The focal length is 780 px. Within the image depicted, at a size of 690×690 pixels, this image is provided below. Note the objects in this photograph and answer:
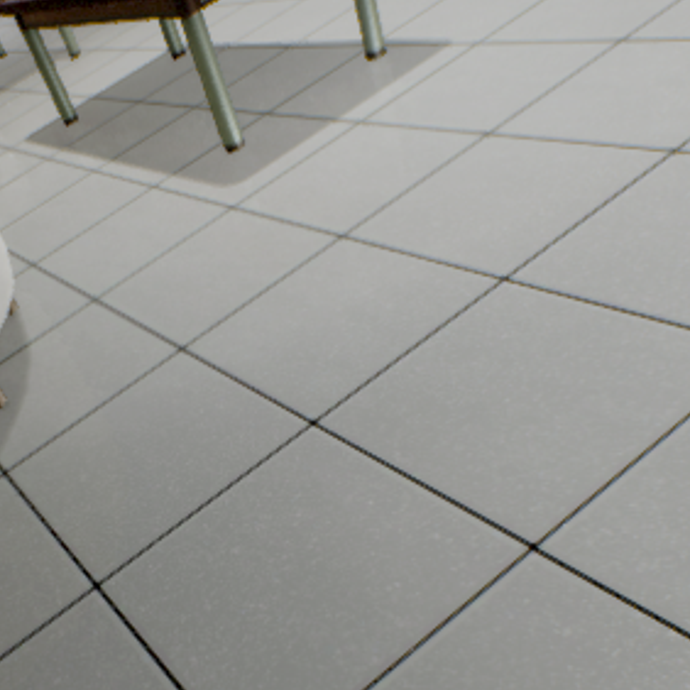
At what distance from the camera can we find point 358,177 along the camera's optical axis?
2.32 m

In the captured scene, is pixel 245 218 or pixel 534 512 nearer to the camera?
pixel 534 512

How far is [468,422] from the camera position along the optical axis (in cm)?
138

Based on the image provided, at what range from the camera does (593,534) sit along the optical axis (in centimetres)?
112

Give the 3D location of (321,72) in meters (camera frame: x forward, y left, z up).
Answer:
(3.19, 0.12, 0.96)

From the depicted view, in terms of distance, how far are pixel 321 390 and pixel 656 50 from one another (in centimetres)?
141

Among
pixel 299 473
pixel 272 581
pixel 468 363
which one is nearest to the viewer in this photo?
pixel 272 581

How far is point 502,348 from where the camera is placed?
4.99ft

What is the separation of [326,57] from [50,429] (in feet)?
6.87

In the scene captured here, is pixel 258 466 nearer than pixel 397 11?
Yes

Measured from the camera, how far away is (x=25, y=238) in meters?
2.78

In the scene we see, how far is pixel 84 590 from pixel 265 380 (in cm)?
59

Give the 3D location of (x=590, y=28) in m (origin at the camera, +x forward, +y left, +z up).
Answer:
(2.67, -0.66, 0.86)

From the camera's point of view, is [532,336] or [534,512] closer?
[534,512]

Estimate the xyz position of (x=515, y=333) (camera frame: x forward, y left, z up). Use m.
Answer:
(1.55, -0.30, 0.00)

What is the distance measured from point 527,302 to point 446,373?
231 mm

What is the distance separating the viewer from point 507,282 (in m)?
1.70

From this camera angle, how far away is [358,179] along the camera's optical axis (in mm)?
2313

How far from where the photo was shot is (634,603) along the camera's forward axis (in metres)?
1.02

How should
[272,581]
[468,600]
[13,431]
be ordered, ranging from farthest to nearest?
[13,431] → [272,581] → [468,600]

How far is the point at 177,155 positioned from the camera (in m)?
2.97

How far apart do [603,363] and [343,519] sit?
505 mm

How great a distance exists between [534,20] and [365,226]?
118cm
